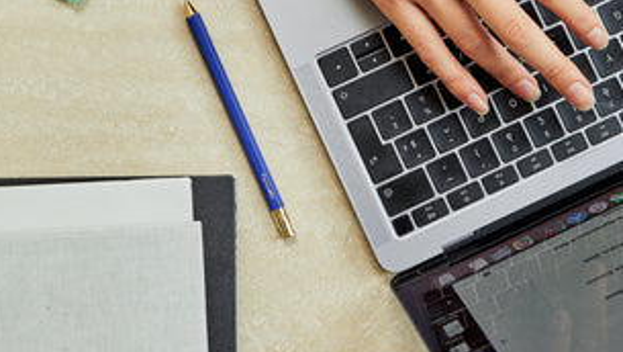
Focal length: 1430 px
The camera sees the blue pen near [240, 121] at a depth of 75 centimetres.
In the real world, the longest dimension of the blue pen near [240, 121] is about 14 centimetres.
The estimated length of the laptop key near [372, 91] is 4 centimetres.
